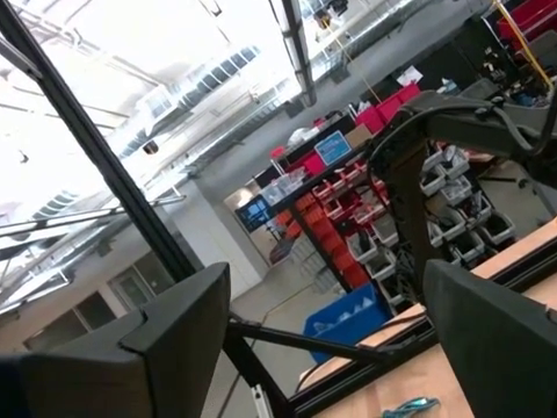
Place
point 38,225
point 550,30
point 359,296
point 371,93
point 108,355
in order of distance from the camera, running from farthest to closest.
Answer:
point 371,93
point 38,225
point 550,30
point 359,296
point 108,355

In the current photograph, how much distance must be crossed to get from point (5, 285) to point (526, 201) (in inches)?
224.88

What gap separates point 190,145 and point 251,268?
1.824 m

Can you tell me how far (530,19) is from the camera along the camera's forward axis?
159.36 inches

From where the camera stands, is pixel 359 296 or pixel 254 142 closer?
pixel 359 296

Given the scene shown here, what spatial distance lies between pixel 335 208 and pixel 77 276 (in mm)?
3935

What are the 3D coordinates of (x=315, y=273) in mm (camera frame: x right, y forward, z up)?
(310, 3172, -543)

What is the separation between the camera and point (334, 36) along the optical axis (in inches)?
177.98

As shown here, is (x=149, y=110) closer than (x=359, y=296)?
No

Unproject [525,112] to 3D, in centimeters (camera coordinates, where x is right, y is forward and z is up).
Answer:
(22.4, 33.3, 8.8)

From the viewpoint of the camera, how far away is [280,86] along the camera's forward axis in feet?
15.824

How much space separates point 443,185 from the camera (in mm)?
2291

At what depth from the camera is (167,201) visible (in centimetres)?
530.2

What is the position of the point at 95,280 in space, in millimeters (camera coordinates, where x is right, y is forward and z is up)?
(-2423, 5041, -948)

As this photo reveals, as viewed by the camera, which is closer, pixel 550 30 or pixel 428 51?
pixel 550 30

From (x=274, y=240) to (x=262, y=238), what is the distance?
163 mm

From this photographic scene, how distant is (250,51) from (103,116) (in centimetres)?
167.2

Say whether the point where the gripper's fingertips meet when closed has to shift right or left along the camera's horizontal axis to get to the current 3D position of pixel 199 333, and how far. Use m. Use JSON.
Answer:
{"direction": "left", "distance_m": 0.031}

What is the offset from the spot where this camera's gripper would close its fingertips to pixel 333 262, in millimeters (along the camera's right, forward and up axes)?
(416, 2813, -401)

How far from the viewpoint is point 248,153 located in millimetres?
5138

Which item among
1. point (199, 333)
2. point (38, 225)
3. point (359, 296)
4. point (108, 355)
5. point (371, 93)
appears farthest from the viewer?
point (371, 93)

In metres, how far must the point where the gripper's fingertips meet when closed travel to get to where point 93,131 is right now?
0.694

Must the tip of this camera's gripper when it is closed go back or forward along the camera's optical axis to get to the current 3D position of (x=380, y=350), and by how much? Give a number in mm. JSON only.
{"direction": "forward", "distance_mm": 574}

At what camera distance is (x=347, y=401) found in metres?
0.679

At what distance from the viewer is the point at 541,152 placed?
0.299 m

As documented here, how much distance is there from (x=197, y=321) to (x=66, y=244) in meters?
5.614

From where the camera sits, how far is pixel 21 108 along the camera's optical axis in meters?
3.121
